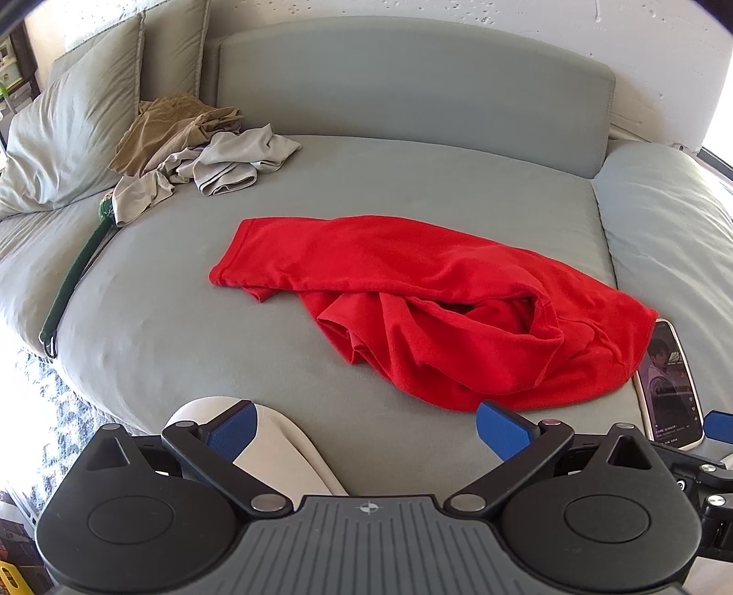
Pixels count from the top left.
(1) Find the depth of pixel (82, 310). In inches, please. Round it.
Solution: 14 in
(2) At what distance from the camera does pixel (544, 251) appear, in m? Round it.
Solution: 0.40 m
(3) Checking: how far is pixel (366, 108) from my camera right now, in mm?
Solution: 574 mm
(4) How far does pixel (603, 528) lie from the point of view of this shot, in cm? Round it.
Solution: 4 cm
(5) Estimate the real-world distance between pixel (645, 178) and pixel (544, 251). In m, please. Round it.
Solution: 0.31 m
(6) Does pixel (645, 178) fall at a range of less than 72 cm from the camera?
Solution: yes
